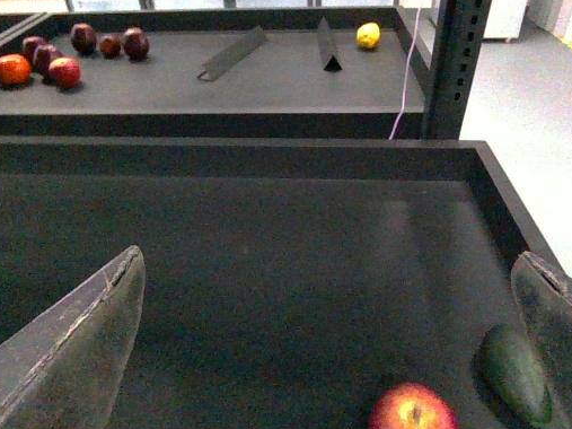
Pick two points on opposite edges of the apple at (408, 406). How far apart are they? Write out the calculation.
True size ≈ 6.9 cm
Endpoints: (375, 406), (448, 406)
Size in the image = 448 - 375 = 73 px
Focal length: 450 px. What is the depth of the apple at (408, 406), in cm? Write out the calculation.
Depth = focal length * true size / size in the image = 450 * 6.9 / 73 = 42.5 cm
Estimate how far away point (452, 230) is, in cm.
68.0
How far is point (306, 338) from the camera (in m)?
0.53
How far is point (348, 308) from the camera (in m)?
0.56
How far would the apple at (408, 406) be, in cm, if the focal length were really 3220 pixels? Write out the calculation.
Depth = focal length * true size / size in the image = 3220 * 6.9 / 73 = 304.4 cm
